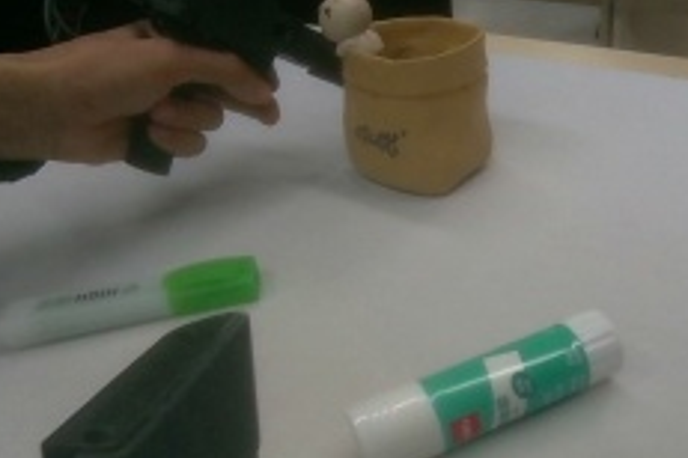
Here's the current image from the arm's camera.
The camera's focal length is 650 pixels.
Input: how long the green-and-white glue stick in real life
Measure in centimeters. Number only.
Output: 9.4
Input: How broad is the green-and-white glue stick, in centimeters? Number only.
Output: 2.6
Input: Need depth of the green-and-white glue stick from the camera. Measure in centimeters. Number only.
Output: 21.2
